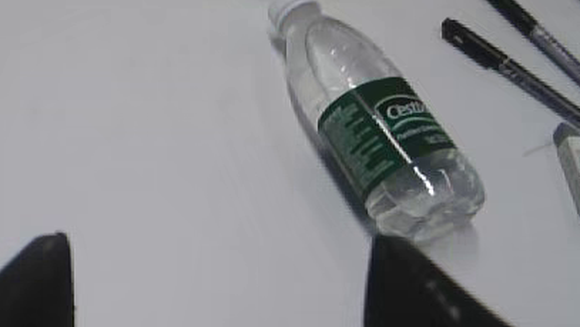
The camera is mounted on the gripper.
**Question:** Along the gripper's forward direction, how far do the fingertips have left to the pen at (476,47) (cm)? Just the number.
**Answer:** 35.2

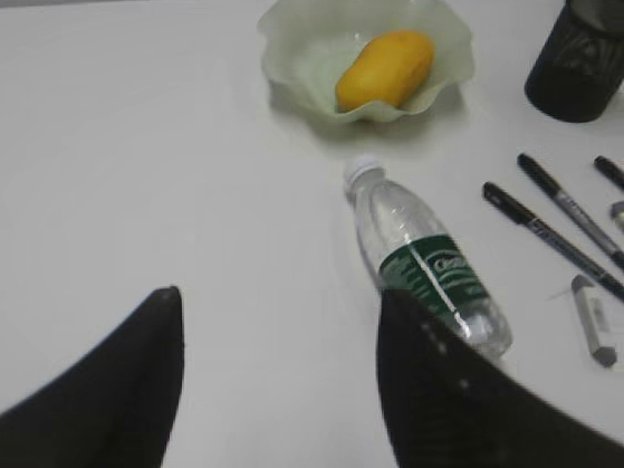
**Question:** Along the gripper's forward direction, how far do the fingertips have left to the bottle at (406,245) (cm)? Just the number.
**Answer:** 24.4

